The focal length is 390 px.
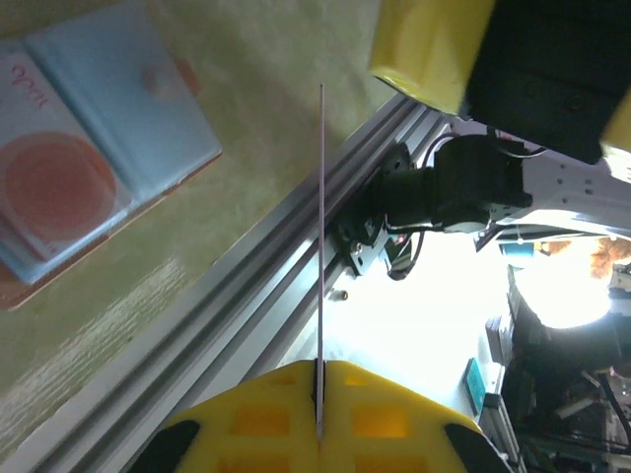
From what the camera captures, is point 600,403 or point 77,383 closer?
point 77,383

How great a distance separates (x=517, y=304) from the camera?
3.095ft

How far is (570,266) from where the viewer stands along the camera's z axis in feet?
2.47

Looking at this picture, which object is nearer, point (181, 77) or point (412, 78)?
point (412, 78)

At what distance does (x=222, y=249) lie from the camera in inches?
10.99

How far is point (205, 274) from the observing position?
266 mm

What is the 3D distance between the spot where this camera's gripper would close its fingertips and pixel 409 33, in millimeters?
90

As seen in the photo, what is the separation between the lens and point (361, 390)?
0.07 metres

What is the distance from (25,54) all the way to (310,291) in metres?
0.26

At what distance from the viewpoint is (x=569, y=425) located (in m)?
3.03

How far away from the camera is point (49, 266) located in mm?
186

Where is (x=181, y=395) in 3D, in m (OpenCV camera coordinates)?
(-0.086, 0.102, 0.247)

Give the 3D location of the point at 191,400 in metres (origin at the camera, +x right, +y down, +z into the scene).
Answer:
(-0.081, 0.108, 0.252)

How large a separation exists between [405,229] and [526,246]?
1.744 feet

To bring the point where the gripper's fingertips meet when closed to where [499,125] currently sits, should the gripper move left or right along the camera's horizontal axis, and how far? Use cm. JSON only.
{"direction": "right", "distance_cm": 7.5}

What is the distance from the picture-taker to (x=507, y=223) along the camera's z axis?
36.8cm

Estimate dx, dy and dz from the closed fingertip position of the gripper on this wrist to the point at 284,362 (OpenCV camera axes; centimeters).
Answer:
(-2.7, 7.4, 22.5)

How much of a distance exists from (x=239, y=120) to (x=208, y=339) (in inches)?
6.47

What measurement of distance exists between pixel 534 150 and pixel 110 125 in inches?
13.09

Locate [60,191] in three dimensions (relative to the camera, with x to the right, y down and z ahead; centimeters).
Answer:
(-12.6, -2.2, 19.0)

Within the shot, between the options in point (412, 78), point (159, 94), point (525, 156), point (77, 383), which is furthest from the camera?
point (525, 156)

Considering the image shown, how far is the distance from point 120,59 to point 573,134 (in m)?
0.23

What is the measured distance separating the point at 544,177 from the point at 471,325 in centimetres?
39.9

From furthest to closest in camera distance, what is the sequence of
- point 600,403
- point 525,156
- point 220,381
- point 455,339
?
point 600,403 → point 455,339 → point 525,156 → point 220,381

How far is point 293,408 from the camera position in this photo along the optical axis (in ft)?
0.22

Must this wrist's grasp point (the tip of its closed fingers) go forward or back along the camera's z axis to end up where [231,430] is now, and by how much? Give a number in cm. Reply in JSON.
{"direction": "back", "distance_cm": 3.0}

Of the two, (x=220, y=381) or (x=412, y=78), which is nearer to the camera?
(x=412, y=78)
